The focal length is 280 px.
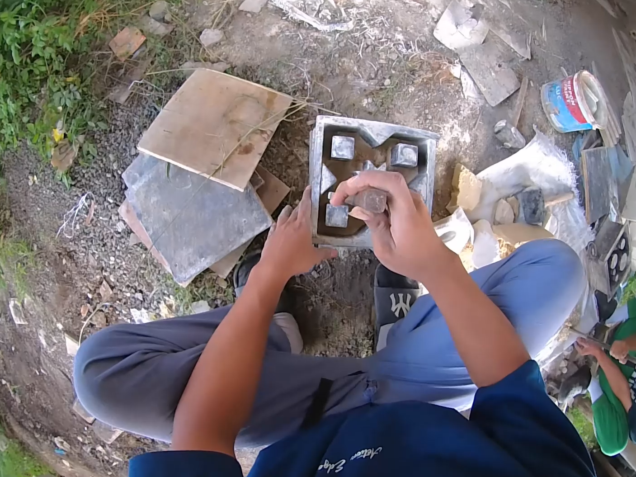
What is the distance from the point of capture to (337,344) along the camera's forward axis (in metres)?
0.662

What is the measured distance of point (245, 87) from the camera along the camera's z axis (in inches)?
20.76

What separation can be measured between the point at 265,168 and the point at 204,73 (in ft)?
0.900

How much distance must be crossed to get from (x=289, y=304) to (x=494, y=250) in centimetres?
51.2

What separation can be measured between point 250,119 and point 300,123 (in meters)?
0.121

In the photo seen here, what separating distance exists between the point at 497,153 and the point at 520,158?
0.087 metres

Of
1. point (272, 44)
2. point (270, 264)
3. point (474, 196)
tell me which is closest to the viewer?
point (270, 264)

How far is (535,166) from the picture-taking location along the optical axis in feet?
2.036

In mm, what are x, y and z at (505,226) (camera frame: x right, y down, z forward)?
(508, -36, 631)

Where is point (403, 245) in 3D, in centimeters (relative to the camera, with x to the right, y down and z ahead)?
(8.2, 0.7, 25.8)

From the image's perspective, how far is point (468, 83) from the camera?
57.5cm

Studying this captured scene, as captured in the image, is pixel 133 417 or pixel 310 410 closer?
pixel 133 417

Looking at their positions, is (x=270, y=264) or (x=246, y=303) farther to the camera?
(x=270, y=264)

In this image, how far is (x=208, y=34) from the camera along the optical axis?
0.503 meters

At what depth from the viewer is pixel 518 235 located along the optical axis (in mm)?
586

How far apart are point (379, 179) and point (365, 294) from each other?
1.550 ft

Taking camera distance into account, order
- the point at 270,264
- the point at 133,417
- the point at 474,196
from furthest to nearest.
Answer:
1. the point at 474,196
2. the point at 270,264
3. the point at 133,417

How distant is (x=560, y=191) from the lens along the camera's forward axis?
25.36 inches

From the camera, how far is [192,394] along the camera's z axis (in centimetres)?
25.1

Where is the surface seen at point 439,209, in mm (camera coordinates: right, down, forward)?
(298, -72, 638)

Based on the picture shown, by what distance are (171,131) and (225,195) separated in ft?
0.569

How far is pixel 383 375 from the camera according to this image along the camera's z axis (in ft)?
1.376
